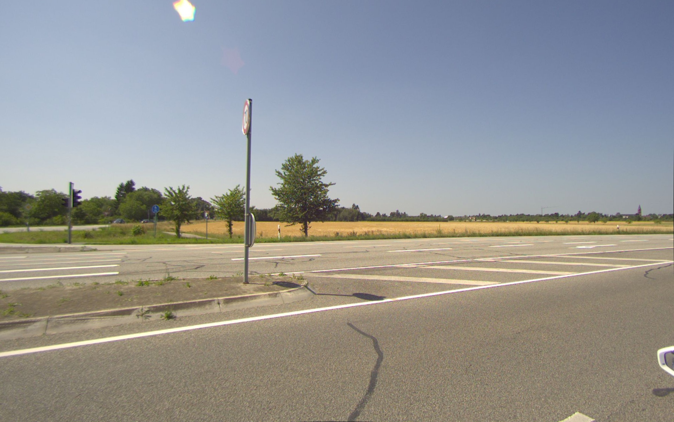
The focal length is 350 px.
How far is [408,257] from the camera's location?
35.3 feet

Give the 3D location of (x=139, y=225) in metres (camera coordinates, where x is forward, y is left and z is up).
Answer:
(47.76, 27.66, -1.59)

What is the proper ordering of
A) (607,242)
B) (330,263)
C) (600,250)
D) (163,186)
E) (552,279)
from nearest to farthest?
(552,279) → (330,263) → (600,250) → (607,242) → (163,186)

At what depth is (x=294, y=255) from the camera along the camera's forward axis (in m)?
11.1

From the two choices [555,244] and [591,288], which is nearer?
[591,288]

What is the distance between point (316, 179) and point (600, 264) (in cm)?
2610

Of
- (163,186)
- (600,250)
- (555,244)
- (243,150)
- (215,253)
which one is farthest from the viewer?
(163,186)

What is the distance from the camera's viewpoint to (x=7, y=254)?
11804 mm

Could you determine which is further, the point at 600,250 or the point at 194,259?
the point at 600,250

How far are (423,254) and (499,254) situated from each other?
2719 millimetres

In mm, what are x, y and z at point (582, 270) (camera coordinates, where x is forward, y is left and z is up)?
(9071, -6364, -1429)

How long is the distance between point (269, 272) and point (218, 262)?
2.75m

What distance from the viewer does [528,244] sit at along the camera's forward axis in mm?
15989

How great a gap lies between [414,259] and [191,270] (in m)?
6.13

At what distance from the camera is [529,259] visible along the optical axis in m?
10.9

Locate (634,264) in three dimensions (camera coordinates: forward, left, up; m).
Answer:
(10.23, -8.74, -1.45)

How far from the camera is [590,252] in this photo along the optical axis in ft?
43.1

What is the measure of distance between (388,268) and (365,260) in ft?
4.90

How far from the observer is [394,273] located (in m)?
7.97

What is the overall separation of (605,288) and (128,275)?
993 cm

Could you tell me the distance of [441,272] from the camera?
847cm

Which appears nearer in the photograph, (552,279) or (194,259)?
(552,279)

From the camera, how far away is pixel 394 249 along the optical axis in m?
13.3
